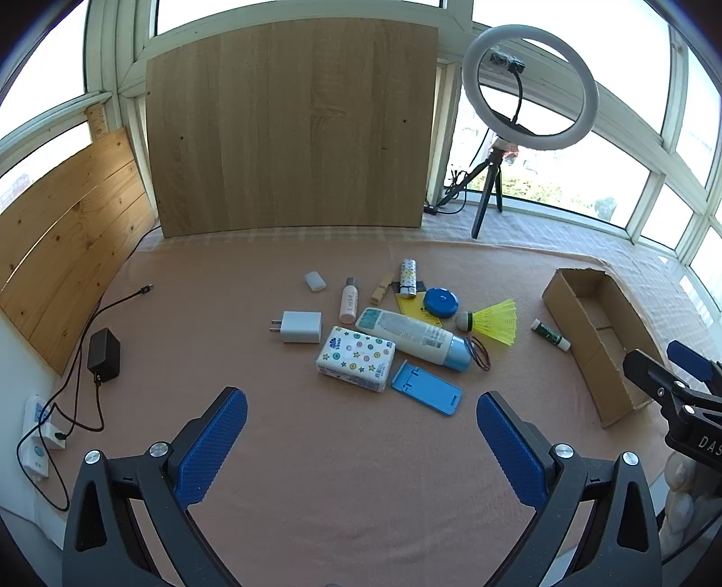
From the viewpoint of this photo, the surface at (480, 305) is 391 mm away.
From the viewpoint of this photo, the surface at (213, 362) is 303 mm away.
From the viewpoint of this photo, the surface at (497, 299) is 402 mm away.
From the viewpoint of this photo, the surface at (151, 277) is 400 mm away.
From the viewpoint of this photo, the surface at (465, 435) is 260 mm away.
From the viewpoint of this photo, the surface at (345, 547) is 181 mm away.
